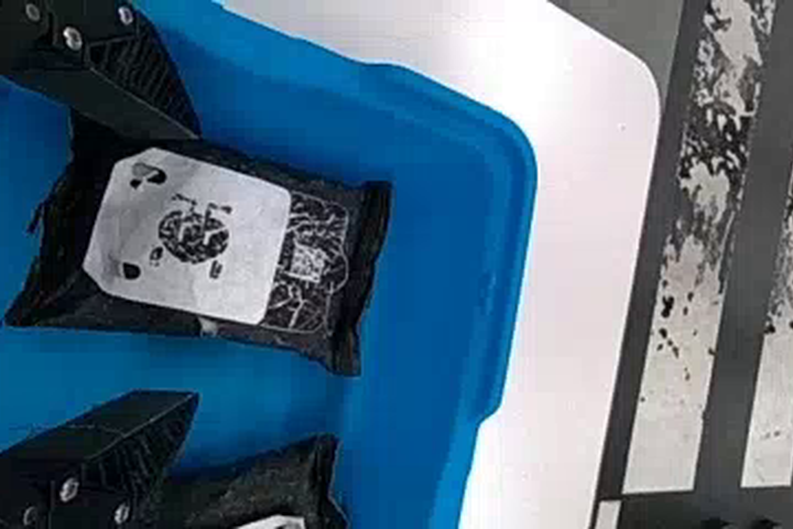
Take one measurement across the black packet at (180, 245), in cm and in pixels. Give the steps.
Physical size ≈ 13.2 cm
Opposite edges: (37, 219), (370, 281)
Size in the image = √((370 - 37)² + (281 - 219)²) = 339 px
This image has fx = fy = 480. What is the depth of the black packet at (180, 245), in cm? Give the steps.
Depth = focal length × physical size / size in the image = 480 × 13.2 / 339 = 18.7 cm
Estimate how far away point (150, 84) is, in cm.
13.4
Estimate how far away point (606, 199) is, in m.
0.330
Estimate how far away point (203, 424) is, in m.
0.218
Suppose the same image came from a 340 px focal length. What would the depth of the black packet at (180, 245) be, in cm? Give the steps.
Depth = focal length × physical size / size in the image = 340 × 13.2 / 339 = 13.2 cm
